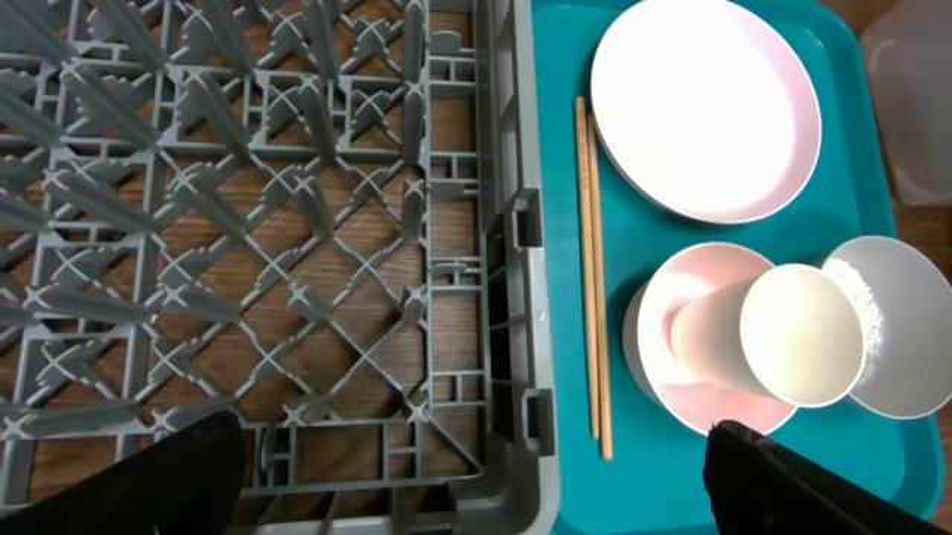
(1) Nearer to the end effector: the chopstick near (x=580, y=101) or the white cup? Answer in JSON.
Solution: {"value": "white cup"}
